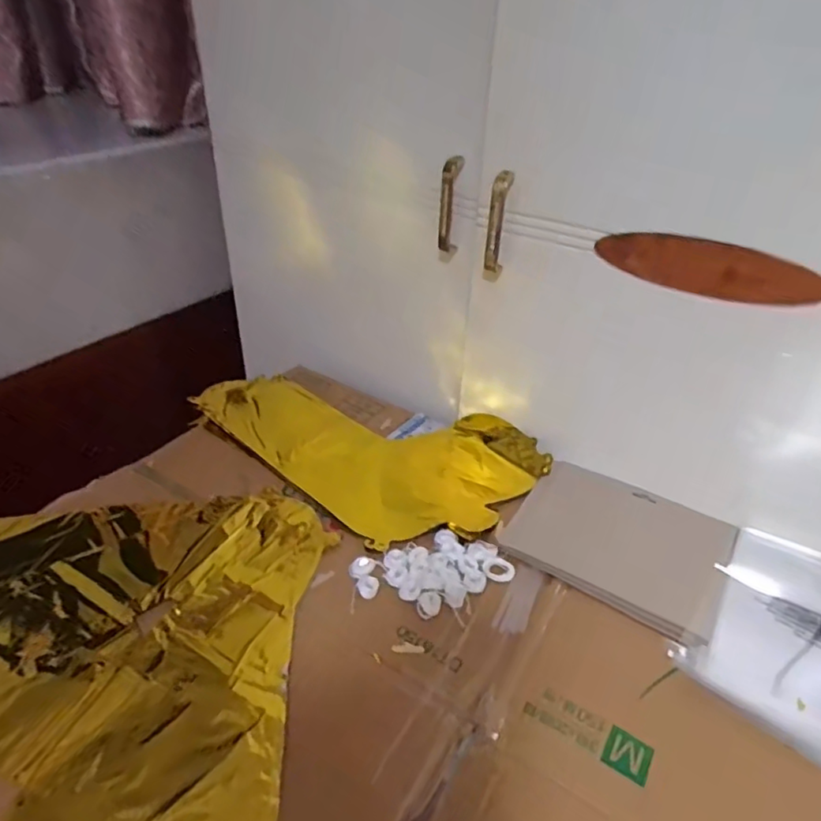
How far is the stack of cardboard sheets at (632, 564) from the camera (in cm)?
61.6
